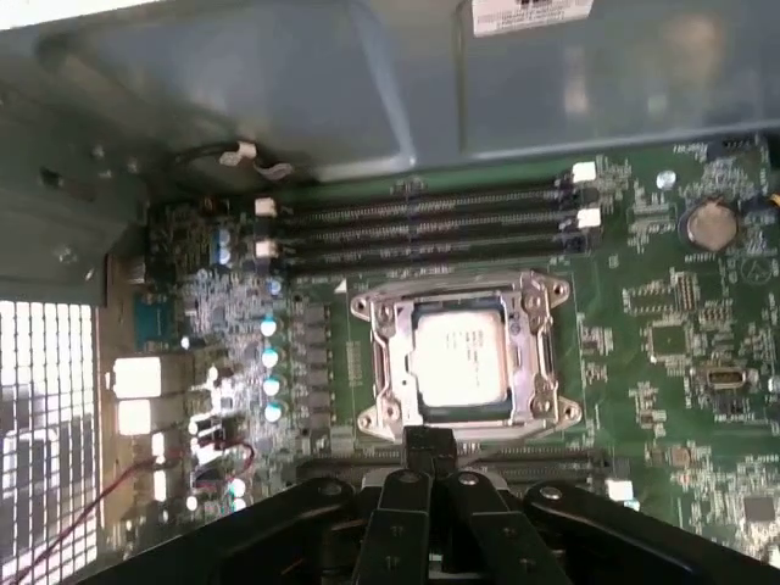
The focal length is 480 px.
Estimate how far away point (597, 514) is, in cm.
9.8
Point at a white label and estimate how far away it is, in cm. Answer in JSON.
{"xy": [500, 18], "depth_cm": 12.4}
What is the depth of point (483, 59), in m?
0.143
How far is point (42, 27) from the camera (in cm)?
10.1
